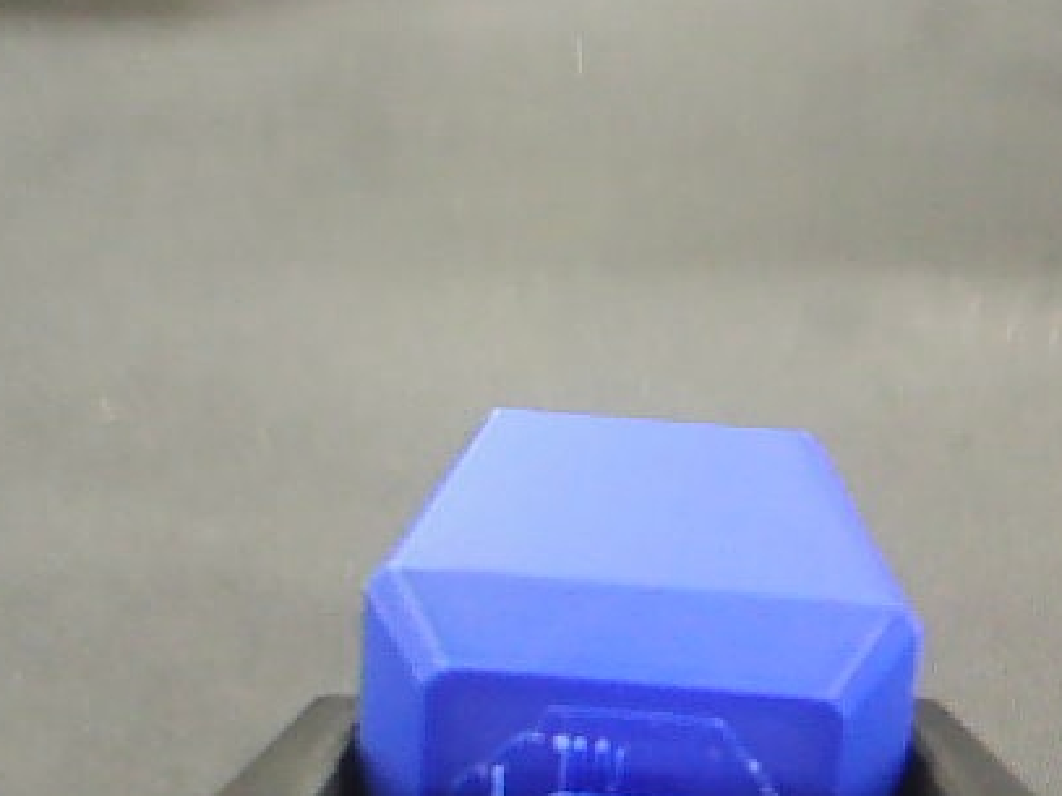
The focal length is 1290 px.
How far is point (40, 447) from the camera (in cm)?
55.6
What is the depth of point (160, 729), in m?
0.438
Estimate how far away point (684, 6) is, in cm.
92.1
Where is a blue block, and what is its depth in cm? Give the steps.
Position in the image: (645, 640)
Edges: (357, 741), (896, 783)
Size in the image = sqrt((896 - 357)^2 + (783 - 741)^2) = 541 px
Physical size: about 4.5 cm
Distance = focal length * physical size / size in the image = 1290 * 4.5 / 541 = 10.7 cm
